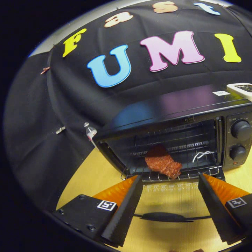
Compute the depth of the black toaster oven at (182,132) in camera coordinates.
315 mm

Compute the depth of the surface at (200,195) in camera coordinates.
161 mm

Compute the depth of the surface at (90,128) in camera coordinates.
591 mm

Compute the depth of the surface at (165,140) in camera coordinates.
325 mm

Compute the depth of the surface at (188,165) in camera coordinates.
214 mm

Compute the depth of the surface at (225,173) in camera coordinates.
166 mm

